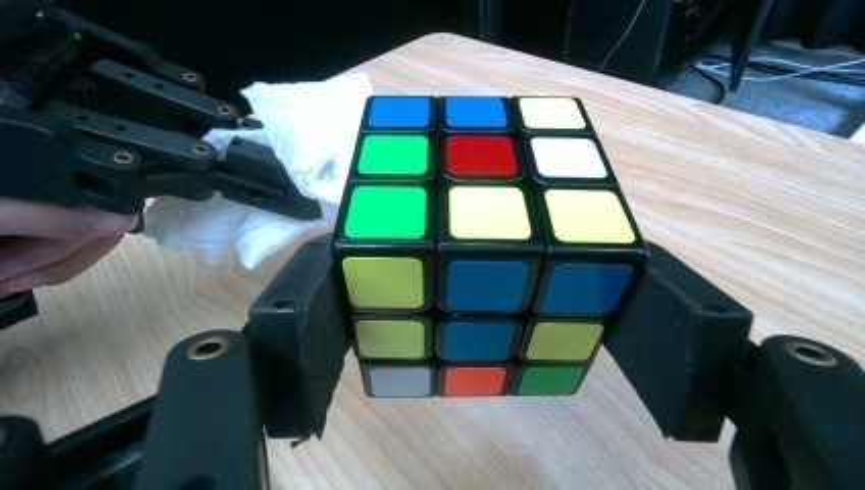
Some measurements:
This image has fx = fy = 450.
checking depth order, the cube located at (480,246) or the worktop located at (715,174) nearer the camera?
cube

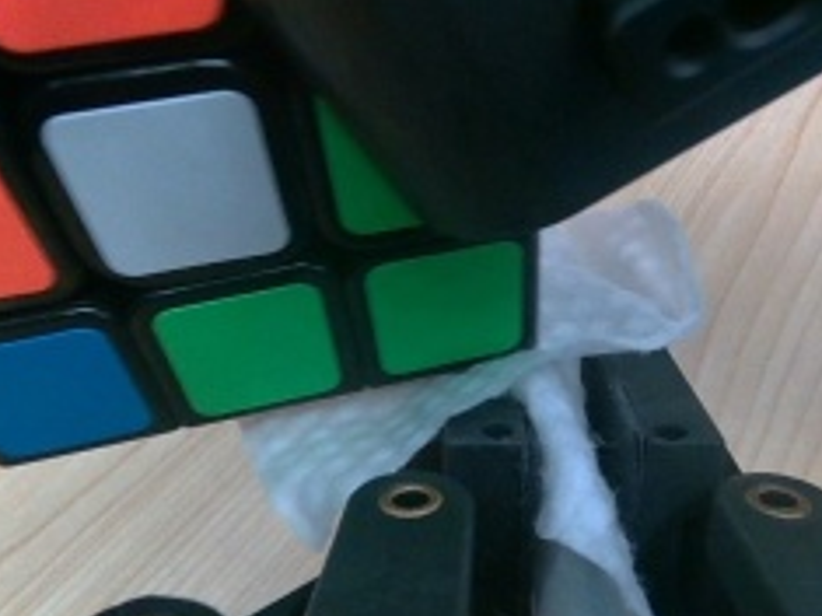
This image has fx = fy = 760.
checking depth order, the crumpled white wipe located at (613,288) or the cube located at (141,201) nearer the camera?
cube

